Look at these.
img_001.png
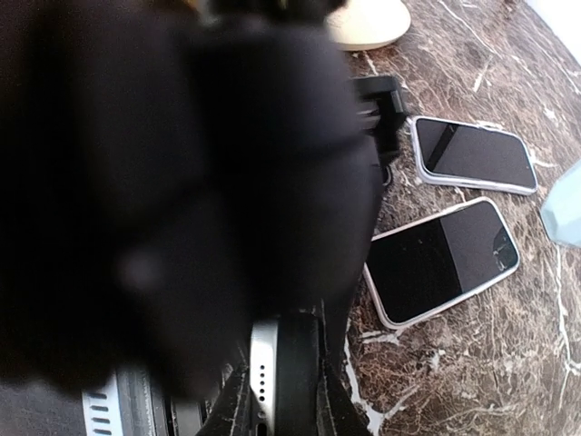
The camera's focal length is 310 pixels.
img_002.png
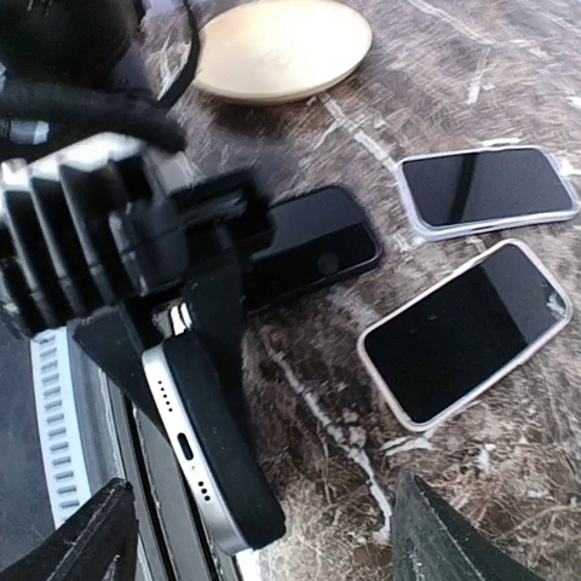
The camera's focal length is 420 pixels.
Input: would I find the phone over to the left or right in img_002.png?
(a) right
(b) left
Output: a
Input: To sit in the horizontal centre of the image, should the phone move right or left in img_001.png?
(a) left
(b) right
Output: a
